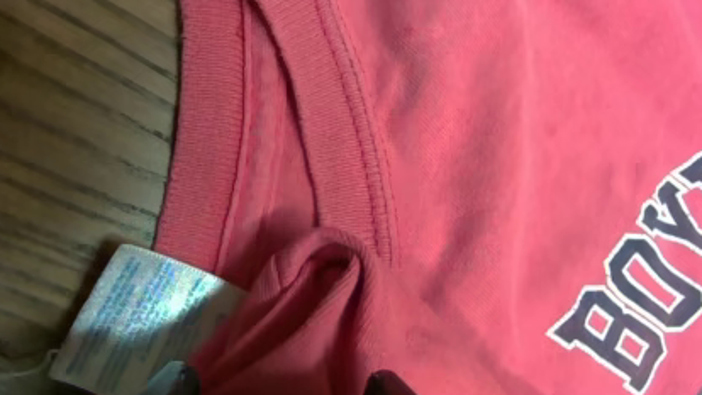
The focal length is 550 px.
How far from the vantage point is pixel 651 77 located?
0.584ft

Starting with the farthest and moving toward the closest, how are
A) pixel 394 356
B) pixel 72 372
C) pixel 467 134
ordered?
pixel 467 134
pixel 394 356
pixel 72 372

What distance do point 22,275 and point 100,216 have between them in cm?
1.9

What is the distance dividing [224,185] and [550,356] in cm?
10.4

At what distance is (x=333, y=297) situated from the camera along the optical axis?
0.122 metres

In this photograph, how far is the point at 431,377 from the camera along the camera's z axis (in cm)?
13.4

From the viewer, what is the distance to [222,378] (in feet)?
0.381

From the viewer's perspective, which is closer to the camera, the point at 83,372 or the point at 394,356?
the point at 83,372

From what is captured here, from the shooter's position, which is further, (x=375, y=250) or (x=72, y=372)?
(x=375, y=250)

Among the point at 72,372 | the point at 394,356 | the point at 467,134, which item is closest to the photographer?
the point at 72,372

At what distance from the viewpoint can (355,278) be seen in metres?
0.125

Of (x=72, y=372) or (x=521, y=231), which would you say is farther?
(x=521, y=231)

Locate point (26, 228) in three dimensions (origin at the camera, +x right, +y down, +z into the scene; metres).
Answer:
(-0.066, 0.006, 0.105)

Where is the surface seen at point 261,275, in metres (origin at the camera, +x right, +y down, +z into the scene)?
(-0.020, 0.018, 0.123)

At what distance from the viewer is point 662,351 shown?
7.10 inches

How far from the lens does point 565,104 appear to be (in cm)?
16.4

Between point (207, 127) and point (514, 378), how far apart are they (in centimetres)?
10.7

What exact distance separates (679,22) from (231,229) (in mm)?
154

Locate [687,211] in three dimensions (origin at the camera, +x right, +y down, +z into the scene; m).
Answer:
(0.104, 0.004, 0.184)

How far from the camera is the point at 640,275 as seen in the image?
0.576 ft

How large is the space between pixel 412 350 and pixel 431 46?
76mm

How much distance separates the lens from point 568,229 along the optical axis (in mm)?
164
